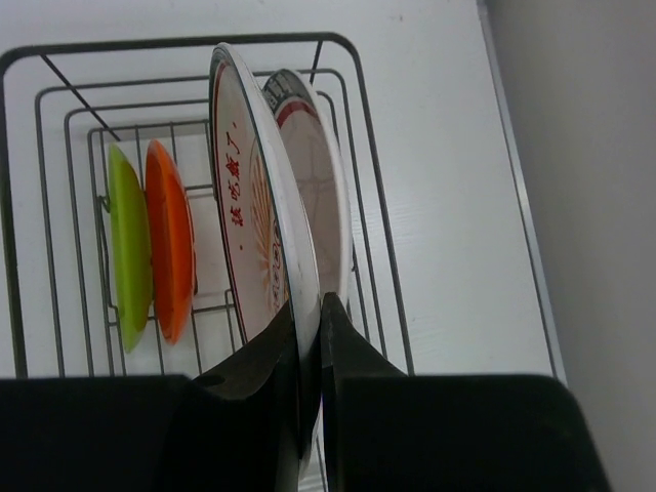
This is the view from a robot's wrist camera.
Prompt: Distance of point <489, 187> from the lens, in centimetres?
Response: 43.4

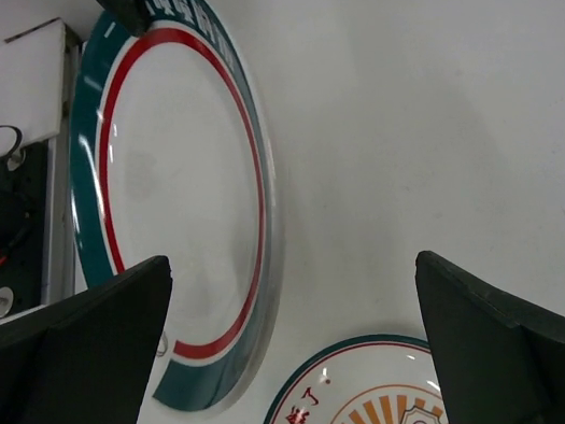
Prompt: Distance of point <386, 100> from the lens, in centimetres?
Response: 37.1

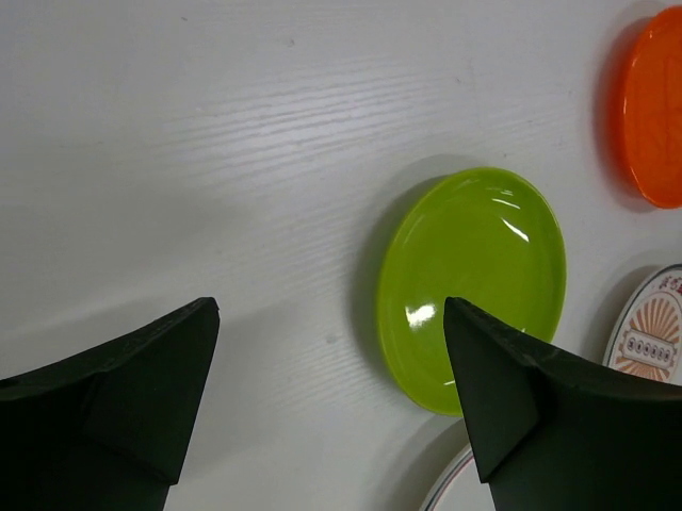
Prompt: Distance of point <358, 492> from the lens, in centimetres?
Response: 24.5

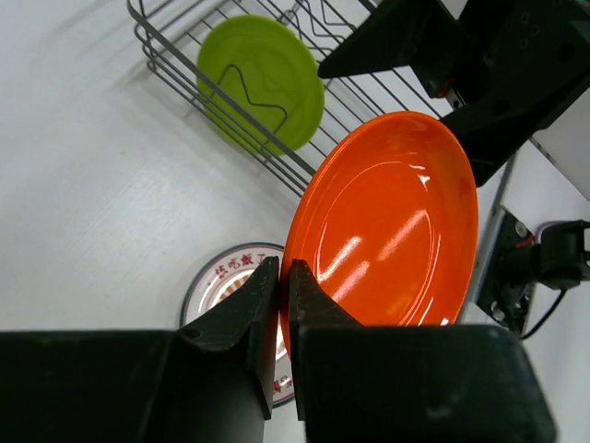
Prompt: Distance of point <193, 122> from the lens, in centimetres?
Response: 43.1

